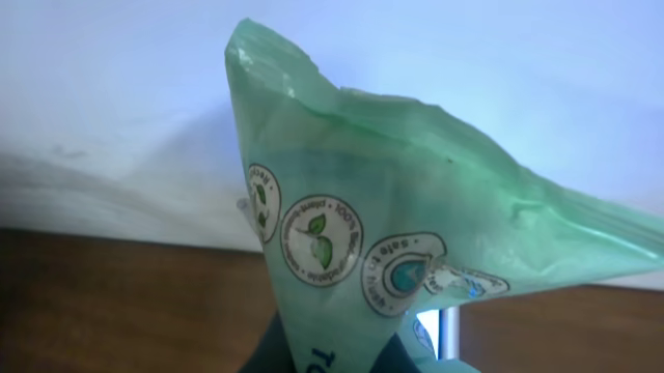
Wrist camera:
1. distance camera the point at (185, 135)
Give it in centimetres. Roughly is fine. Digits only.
27
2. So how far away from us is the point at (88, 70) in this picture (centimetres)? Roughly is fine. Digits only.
23
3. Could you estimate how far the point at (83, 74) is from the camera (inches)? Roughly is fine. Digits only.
9
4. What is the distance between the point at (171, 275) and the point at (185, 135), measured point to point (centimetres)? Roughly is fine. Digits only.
22
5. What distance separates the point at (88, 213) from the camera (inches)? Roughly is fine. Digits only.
18
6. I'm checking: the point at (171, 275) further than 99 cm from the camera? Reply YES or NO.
NO.
